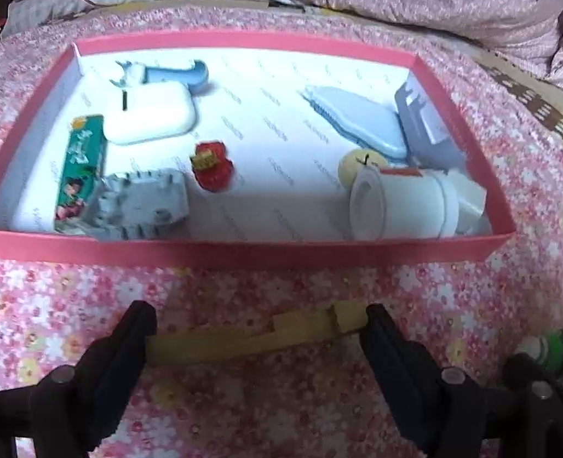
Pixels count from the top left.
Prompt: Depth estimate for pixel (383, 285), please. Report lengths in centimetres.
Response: 16.1

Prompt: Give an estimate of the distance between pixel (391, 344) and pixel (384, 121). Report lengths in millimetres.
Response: 155

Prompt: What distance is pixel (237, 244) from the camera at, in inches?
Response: 4.9

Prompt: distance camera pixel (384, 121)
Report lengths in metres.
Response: 0.204

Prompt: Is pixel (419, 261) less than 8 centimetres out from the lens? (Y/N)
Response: N

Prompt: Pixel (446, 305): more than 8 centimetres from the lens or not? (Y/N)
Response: Y

